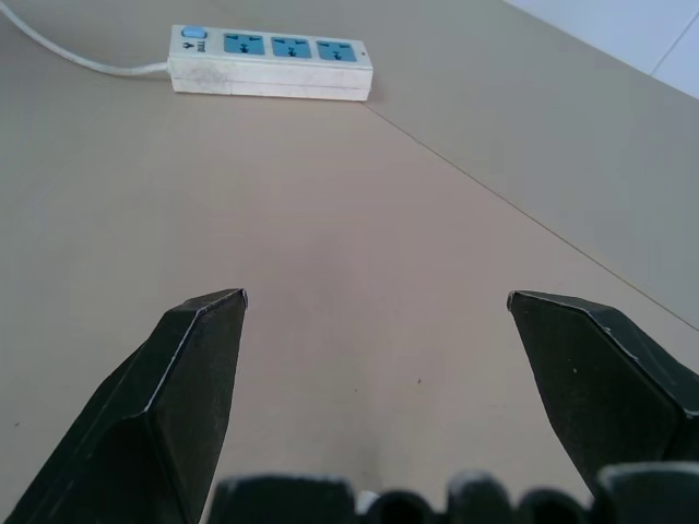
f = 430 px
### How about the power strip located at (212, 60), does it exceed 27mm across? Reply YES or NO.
YES

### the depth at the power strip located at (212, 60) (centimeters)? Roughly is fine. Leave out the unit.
34

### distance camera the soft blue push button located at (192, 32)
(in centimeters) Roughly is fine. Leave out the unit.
35

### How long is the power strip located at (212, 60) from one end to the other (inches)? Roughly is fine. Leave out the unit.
7

